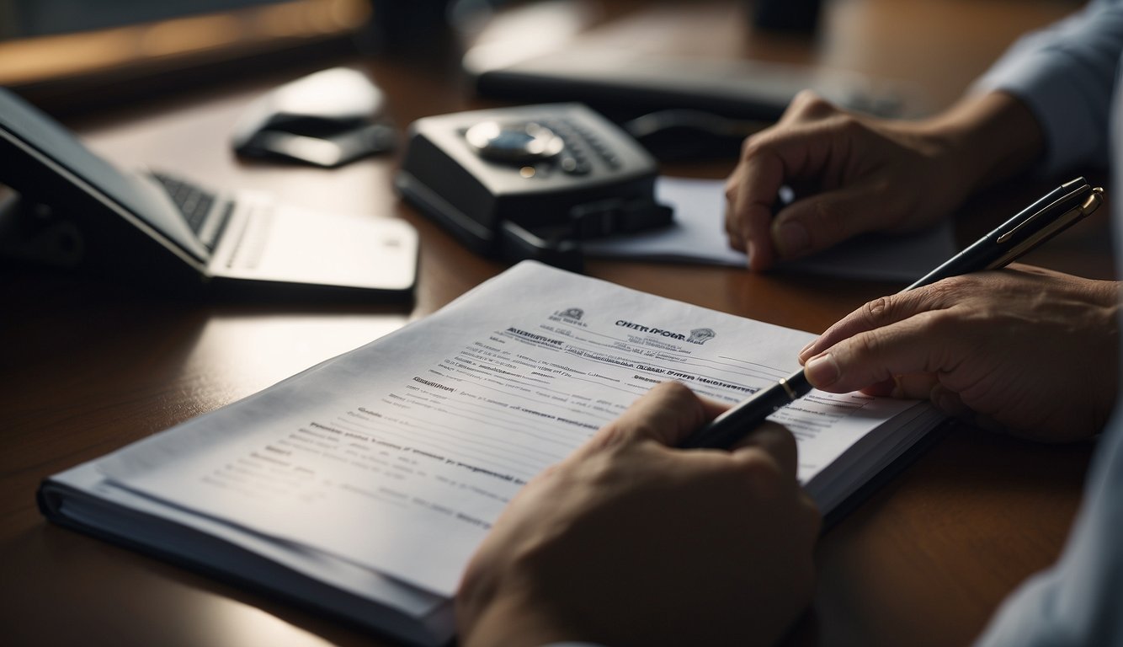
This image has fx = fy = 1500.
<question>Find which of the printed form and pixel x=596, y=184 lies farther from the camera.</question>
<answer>pixel x=596, y=184</answer>
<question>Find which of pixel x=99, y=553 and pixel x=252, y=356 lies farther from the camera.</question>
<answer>pixel x=252, y=356</answer>
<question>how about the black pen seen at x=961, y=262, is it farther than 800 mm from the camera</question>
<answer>no</answer>
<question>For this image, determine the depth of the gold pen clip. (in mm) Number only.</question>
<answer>478</answer>
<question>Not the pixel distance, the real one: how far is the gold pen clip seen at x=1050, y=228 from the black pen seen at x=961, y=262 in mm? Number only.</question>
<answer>30</answer>
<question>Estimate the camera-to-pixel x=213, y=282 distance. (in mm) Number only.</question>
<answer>525</answer>
